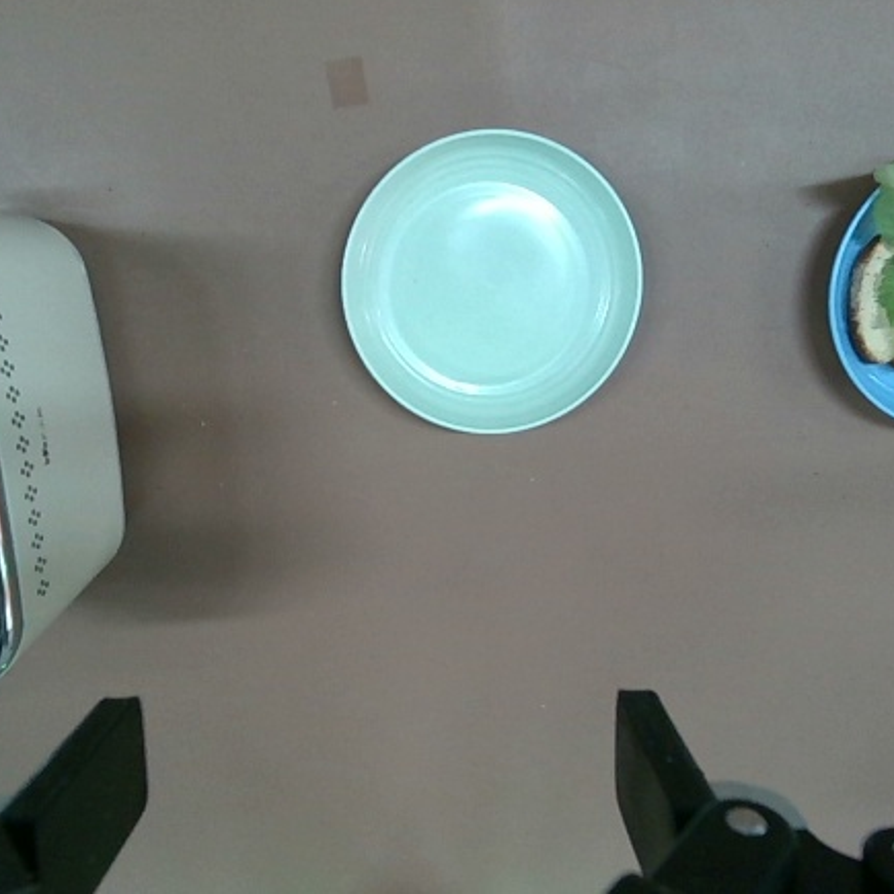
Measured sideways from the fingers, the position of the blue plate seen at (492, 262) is 1.9in to the right.
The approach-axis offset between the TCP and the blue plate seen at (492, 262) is 15.3in.
